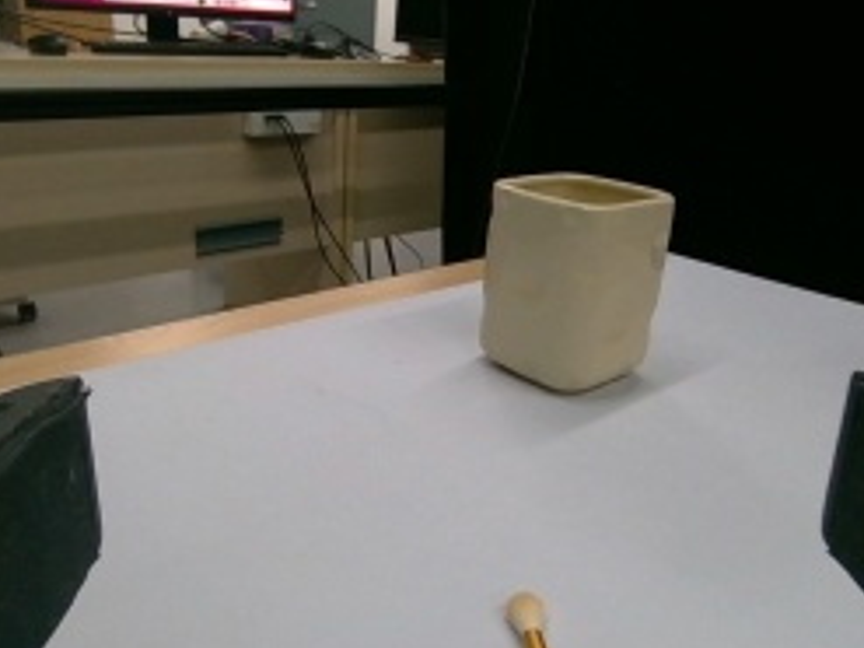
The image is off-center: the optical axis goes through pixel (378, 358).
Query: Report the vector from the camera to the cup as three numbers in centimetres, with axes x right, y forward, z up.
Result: (10.2, 39.6, 4.3)
